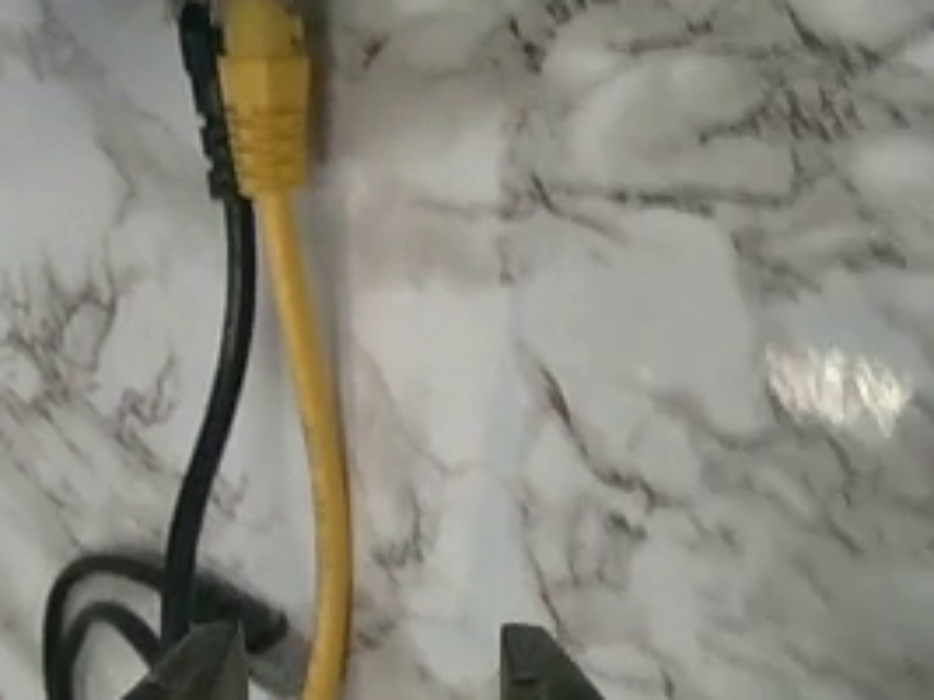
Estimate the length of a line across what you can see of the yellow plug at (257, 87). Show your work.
Real size ≈ 1.4 cm
Endpoints: (222, 87), (309, 87)
Apparent size = 309 - 222 = 87 px
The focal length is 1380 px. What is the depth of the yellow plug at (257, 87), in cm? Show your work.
Distance from the camera = focal length · real size / apparent size = 1380 · 1.4 / 87 = 22.2 cm
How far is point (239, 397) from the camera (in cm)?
24.4
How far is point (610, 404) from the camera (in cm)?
19.6
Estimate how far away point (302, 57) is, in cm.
21.5
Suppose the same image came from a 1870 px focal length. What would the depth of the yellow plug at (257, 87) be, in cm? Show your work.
Distance from the camera = focal length · real size / apparent size = 1870 · 1.4 / 87 = 30.1 cm
